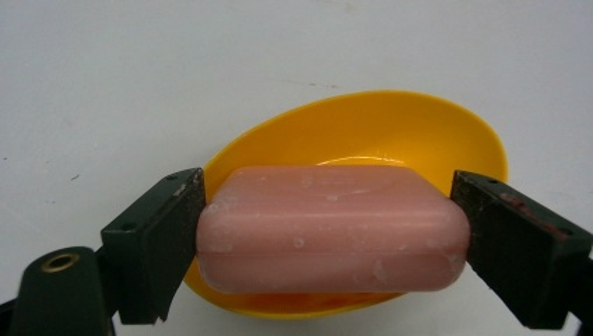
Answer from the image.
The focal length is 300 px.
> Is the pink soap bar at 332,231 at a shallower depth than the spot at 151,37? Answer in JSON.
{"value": true}
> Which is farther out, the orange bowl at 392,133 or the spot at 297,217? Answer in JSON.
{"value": "orange bowl at 392,133"}
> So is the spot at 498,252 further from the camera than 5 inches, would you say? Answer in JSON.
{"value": false}
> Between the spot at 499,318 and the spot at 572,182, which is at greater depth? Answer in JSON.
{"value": "spot at 572,182"}
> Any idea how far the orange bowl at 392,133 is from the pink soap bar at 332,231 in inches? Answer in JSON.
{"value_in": 3.0}
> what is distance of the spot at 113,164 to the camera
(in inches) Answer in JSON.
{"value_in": 6.8}
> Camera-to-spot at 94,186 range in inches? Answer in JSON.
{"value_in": 6.6}
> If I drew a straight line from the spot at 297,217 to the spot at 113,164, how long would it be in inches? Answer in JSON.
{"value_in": 5.6}
